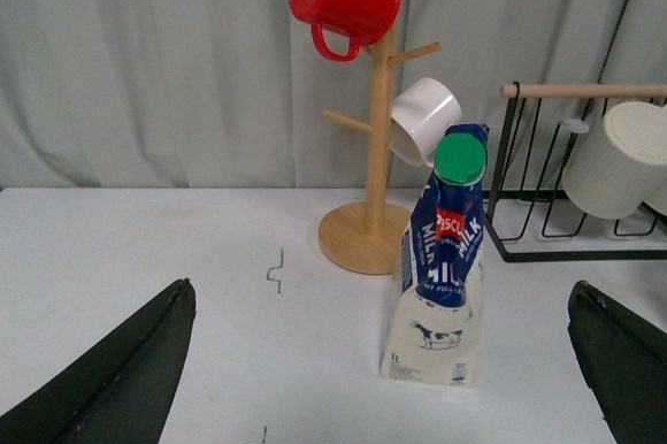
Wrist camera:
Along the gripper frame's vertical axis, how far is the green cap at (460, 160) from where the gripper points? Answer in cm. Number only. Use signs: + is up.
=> -5.4
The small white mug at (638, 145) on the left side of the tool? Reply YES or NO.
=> NO.
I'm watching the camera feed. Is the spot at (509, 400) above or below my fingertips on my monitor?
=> Below.
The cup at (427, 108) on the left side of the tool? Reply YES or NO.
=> NO.
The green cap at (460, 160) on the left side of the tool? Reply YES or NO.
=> NO.
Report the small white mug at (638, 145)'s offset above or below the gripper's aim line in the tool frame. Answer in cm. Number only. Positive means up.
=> -10.1
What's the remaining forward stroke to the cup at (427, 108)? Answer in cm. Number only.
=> 35.7
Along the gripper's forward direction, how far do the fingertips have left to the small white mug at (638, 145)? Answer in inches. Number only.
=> 11.5
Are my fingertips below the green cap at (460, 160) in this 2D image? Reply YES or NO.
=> YES.
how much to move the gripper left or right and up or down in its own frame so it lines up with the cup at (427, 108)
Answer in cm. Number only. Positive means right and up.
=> [8.7, -9.1]
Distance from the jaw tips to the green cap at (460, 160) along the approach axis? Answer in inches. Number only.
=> 6.7
